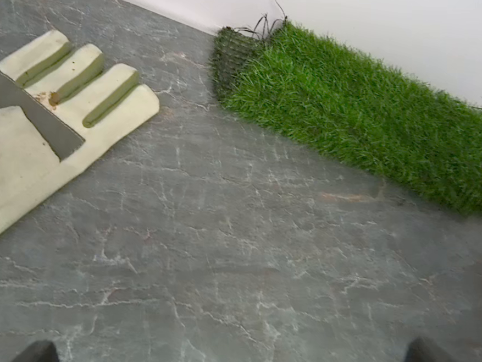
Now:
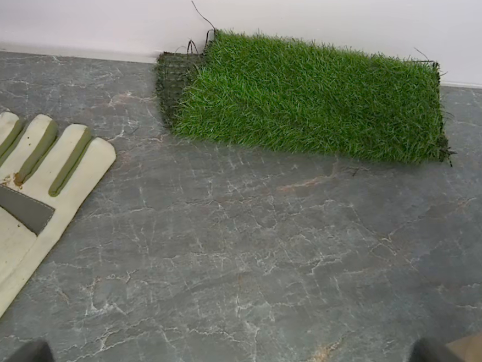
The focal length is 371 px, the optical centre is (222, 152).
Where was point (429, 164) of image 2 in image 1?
[478, 218]
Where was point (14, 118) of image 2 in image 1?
[64, 38]
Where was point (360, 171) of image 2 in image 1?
[407, 204]
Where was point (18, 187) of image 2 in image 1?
[51, 107]
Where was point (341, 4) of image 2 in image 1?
[420, 29]
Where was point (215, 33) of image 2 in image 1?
[284, 23]
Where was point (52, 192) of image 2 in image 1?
[86, 122]
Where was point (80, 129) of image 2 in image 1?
[129, 70]
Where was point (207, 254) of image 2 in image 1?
[236, 237]
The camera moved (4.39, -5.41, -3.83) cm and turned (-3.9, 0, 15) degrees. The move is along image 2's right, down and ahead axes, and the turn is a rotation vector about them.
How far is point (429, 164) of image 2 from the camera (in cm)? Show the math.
Same point in image 1: (478, 218)
Lens distortion: small
With the camera's turn undone = (478, 218) rotated by (3.9, 0, -15) degrees = (482, 125)
Disparity in x = 482 - 429 = 53 px
Pixels from centre = 482 - 222 = 260 px
Depth = (focal length · move right - pixels from centre · move ahead) / disparity = (371 · 4.39 - 260 · (-3.83)) / 53 = (1628.69 - (-995.8)) / 53 = 2624.49 / 53 = 49.5 cm
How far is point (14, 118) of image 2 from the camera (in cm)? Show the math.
Same point in image 1: (64, 38)
Lens distortion: small, but non-square pixels can throw off triangulation
Depth by eye ≈ 42.4 cm
